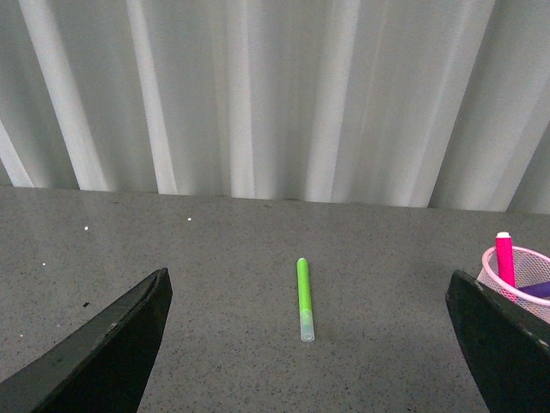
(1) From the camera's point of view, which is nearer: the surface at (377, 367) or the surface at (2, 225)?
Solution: the surface at (377, 367)
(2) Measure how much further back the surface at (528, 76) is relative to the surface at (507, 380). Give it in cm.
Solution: about 45.1 cm
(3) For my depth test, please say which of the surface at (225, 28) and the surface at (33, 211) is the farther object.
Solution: the surface at (33, 211)
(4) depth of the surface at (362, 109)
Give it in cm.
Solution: about 58.9 cm
